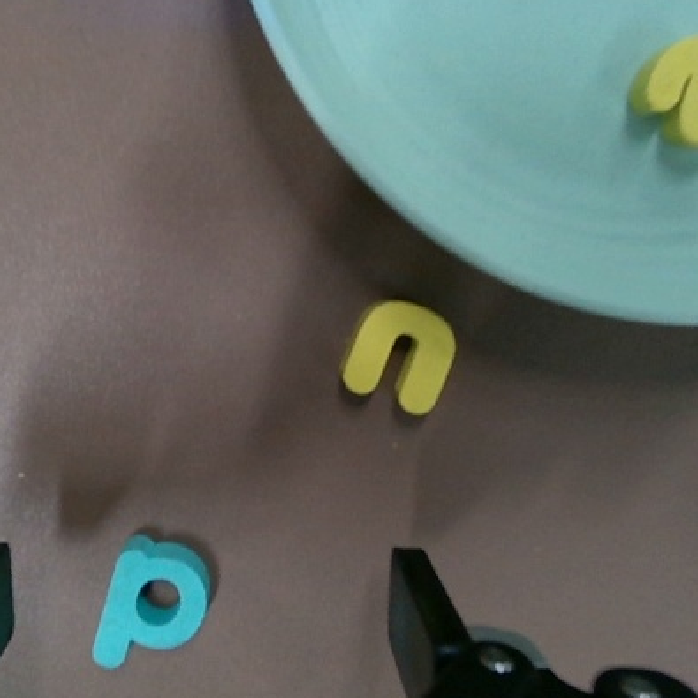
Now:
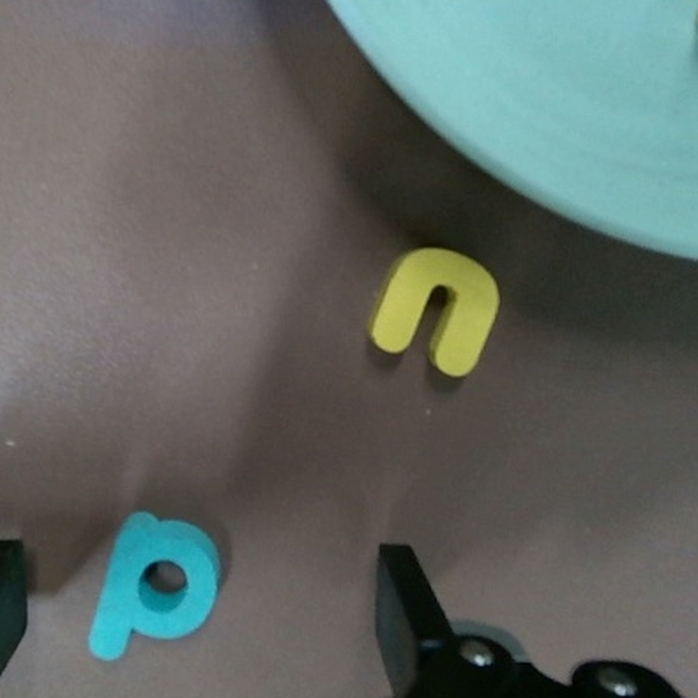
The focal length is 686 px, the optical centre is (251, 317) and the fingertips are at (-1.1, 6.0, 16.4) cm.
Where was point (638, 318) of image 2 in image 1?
[580, 362]
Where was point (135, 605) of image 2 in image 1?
[133, 619]
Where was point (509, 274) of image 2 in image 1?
[464, 324]
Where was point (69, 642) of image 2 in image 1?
[74, 652]
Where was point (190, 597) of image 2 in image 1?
[183, 611]
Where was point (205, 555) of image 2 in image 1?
[196, 574]
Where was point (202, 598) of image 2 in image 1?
[194, 612]
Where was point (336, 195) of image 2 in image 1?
[310, 251]
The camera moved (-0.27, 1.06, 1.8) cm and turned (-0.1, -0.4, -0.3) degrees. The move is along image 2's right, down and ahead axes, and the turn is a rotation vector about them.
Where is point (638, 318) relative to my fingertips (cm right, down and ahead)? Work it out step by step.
Same point in image 1: (580, 362)
Lens distortion: small
Without the rotation = (580, 362) rotated by (0.1, 0.4, 0.3) degrees = (586, 363)
Disparity in x = 586 - 638 = -52 px
Pixels from centre = 586 - 251 = 335 px
Depth = (focal length * move right - pixels from centre * move ahead) / disparity = (686 * (-0.27) - 335 * 1.8) / (-52) = (-185.22 - 603) / (-52) = -788.22 / (-52) = 15.2 cm
Right of the camera = (x - centre x) * depth / focal length = (638 - 251) * 15.2 / 686 = 8.6 cm
Down from the camera = (y - centre y) * depth / focal length = (318 - 317) * 15.2 / 686 = 0.0 cm
From the fingertips = (right, down, depth) - fingertips = (8.6, 0.0, 15.2) - (-1.1, 6.0, 16.4) = (9.7, -6.0, -1.2) cm
Between the fingers? no
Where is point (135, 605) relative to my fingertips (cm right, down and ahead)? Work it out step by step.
Same point in image 1: (133, 619)
Lens distortion: small
Without the rotation = (133, 619) rotated by (0.1, 0.4, 0.3) degrees = (136, 617)
Disparity in y = 617 - 605 = 12 px
Pixels from centre = 617 - 317 = 300 px
Depth = (focal length * move down - pixels from centre * move ahead) / disparity = (686 * 1.06 - 300 * 1.8) / 12 = (727.16 - 540) / 12 = 187.16 / 12 = 15.6 cm
Right of the camera = (x - centre x) * depth / focal length = (135 - 251) * 15.6 / 686 = -2.6 cm
Down from the camera = (y - centre y) * depth / focal length = (605 - 317) * 15.6 / 686 = 6.5 cm
From the fingertips = (right, down, depth) - fingertips = (-2.6, 6.5, 15.6) - (-1.1, 6.0, 16.4) = (-1.5, 0.5, -0.8) cm
Between the fingers? yes
